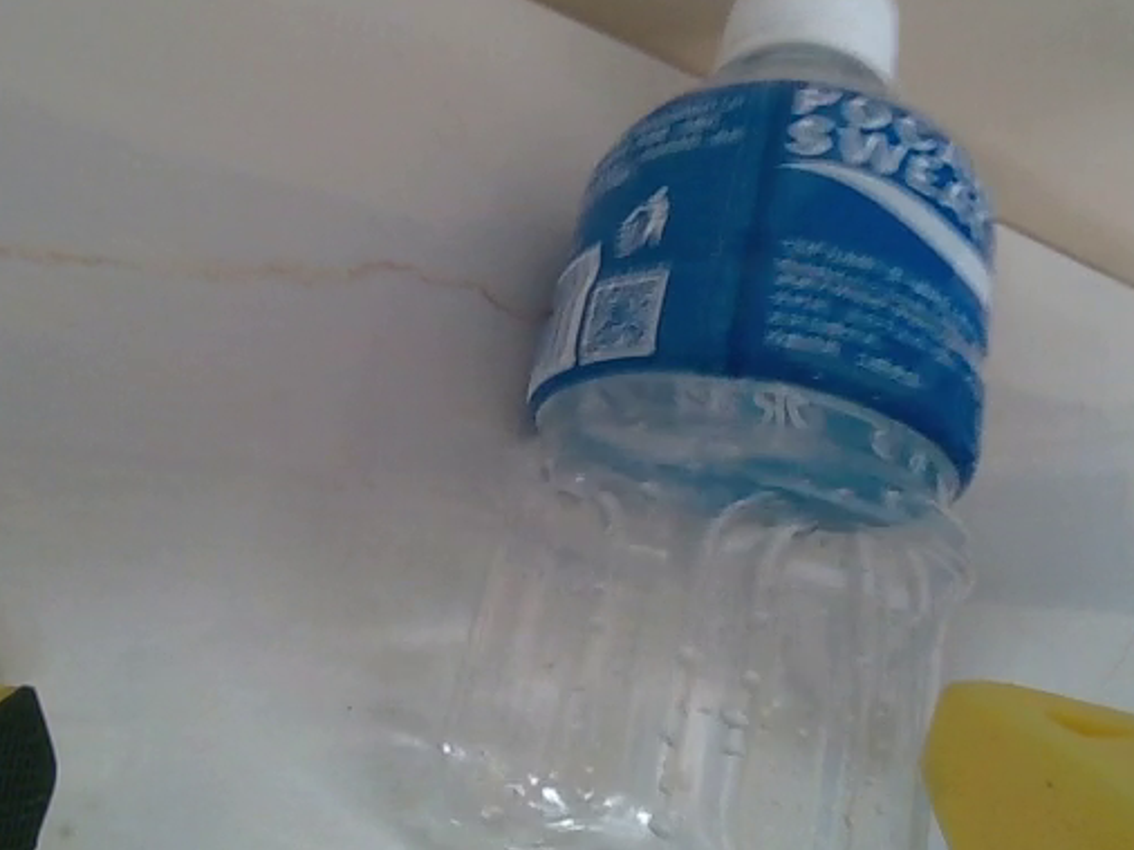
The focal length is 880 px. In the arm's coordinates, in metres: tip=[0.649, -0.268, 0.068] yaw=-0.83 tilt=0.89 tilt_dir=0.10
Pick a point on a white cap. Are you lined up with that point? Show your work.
White cap: at (810, 16)
Where the gripper would land if lowered straight down: (326, 698)
Gap right in the image ≈ 0.066 m
Gap up in the image ≈ 0.109 m
Image right, in the arm's axes = (cos(yaw), sin(yaw)) = (cos(-0.83), sin(-0.83)) = (0.675, -0.738)
Image up, in the arm's axes = (-sin(yaw), cos(yaw)) = (0.738, 0.675)
Move = gap right · image right + gap up · image up = 0.066 · (0.675, -0.738) + 0.109 · (0.738, 0.675) = (0.125, 0.025) m
New position = tip + move = (0.649, -0.268) + (0.125, 0.025) = (0.774, -0.243) m
Length of the move = √(0.125² + 0.025²) = 0.127 m
Lined up (within 0.02 m)? 0.127 ≥ 0.02, so no
